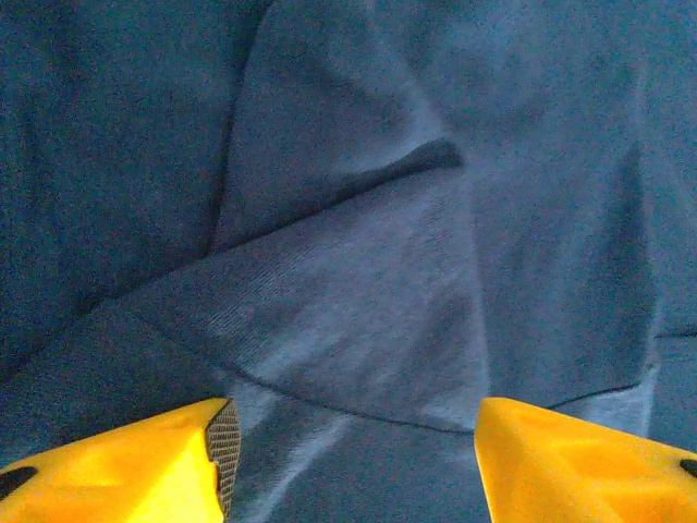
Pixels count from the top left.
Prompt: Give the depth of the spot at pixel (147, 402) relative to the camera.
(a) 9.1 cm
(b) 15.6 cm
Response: (a) 9.1 cm

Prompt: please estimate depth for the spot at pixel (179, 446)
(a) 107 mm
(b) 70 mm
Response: (b) 70 mm

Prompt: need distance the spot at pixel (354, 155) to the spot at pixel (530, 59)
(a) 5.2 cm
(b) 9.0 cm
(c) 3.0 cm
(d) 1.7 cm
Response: (b) 9.0 cm

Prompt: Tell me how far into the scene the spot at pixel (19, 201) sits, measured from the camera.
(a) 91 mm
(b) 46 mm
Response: (a) 91 mm

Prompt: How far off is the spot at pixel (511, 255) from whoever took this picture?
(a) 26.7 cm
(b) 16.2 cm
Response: (b) 16.2 cm

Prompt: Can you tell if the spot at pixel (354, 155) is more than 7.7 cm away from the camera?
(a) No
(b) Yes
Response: (b) Yes

